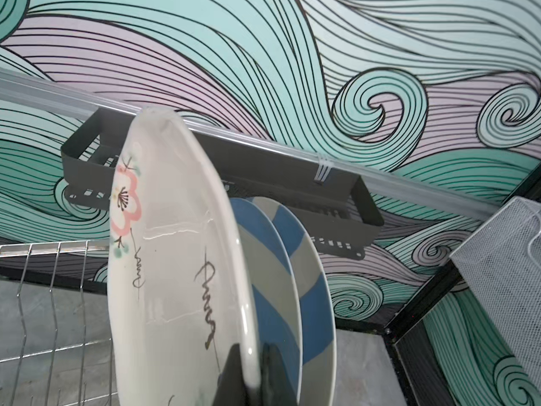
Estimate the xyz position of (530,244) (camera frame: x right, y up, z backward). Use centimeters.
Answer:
(39.1, -5.8, -46.2)

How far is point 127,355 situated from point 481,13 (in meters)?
0.53

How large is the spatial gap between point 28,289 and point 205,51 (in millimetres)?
553

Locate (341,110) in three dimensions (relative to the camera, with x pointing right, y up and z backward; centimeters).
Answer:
(10.8, 13.3, -44.6)

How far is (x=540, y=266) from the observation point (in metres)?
0.44

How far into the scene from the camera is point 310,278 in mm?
190

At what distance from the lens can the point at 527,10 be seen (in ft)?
1.26

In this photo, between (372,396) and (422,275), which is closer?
(372,396)

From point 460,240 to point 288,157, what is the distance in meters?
0.44

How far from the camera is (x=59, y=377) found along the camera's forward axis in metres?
0.47

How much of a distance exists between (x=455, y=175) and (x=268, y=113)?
1.146 ft

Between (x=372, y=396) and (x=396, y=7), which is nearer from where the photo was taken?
(x=396, y=7)

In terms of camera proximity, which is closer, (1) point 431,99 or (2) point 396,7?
(2) point 396,7

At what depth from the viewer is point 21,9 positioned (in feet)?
1.10

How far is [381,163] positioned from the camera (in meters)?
0.51

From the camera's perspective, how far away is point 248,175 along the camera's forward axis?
1.503 feet

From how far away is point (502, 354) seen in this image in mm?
561
